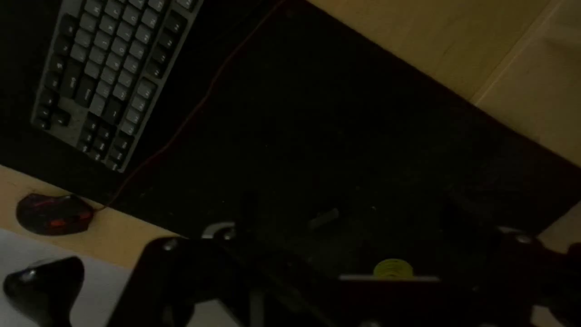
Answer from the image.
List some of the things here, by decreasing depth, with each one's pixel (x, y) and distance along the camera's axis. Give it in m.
1. black computer mouse: [38, 214], 0.492 m
2. black desk mat: [348, 156], 0.466 m
3. mechanical keyboard: [108, 64], 0.380 m

